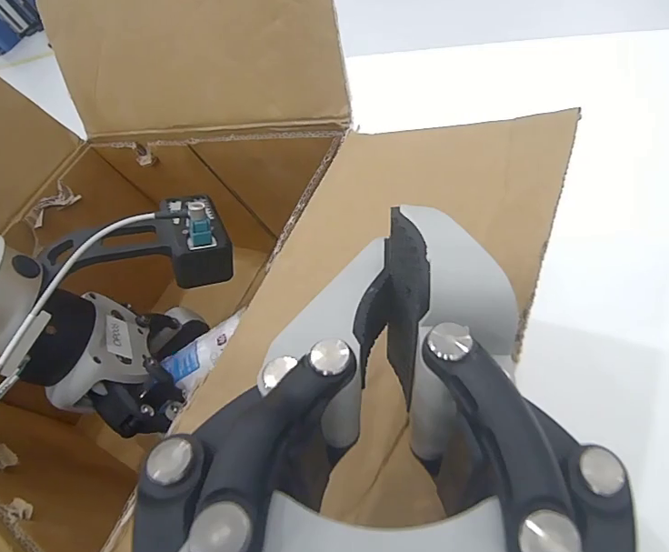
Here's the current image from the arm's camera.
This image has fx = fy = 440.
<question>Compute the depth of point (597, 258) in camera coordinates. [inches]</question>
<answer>11.4 inches.</answer>
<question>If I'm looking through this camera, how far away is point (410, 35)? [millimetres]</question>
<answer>1711 millimetres.</answer>
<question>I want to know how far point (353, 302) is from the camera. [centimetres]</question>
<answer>10.3 centimetres.</answer>
